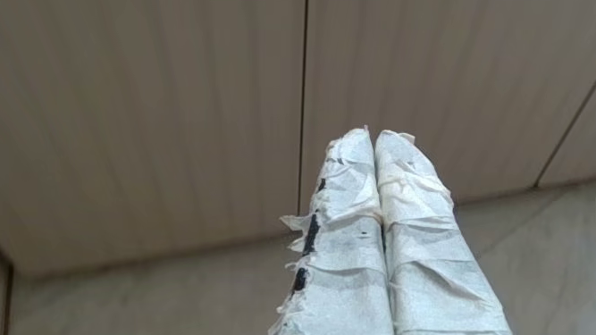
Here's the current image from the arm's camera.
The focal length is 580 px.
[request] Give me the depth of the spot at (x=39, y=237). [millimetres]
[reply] Roughly 800 millimetres.
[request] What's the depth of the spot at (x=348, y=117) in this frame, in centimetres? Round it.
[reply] Roughly 73 centimetres.
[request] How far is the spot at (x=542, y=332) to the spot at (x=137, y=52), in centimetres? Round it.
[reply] Roughly 73 centimetres.
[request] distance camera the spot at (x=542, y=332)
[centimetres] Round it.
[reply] Roughly 89 centimetres.
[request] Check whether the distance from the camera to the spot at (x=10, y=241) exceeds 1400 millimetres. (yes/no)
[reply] No.
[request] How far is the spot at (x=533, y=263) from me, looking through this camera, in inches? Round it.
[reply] Roughly 38 inches.
